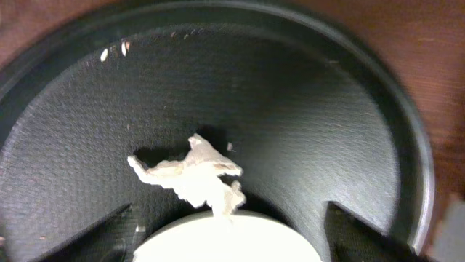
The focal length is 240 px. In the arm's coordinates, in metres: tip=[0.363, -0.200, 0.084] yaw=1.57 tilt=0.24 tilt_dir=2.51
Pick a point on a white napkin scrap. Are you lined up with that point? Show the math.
White napkin scrap: pixel (192, 175)
Going straight down, the gripper lands at: (218, 159)
Offset right in the image: about -0.017 m
Offset up in the image: about -0.011 m
Image right, in the arm's axes = (cos(yaw), sin(yaw)) = (cos(1.57), sin(1.57)) = (0.001, 1.000)
Image up, in the arm's axes = (-sin(yaw), cos(yaw)) = (-1.000, 0.001)
Move = offset right * image right + offset up * image up = -0.017 * (0.001, 1.000) + (-0.011) * (-1.000, 0.001) = (0.011, -0.017) m
Goal = tip + move = (0.363, -0.200) + (0.011, -0.017) = (0.374, -0.217) m
Length of the move = sqrt(0.011^2 + (-0.017)^2) = 0.02025 m
Lined up (within 0.02 m)? 0.02025 >= 0.02, so no
